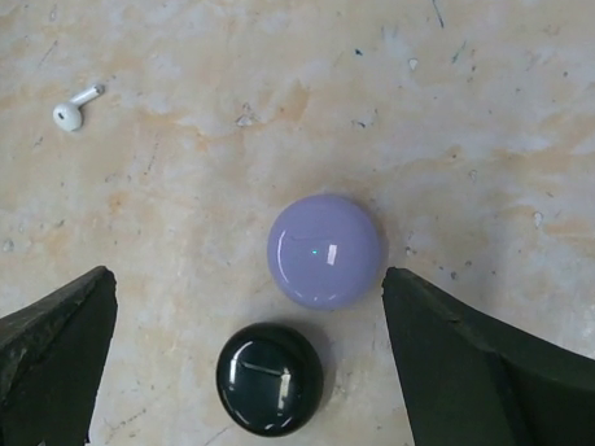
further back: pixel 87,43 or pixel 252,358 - pixel 87,43
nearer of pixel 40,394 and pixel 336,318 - pixel 40,394
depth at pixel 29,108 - 30.1 centimetres
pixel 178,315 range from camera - 25.7 centimetres
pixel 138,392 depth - 26.2 centimetres
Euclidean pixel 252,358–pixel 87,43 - 20.7 centimetres
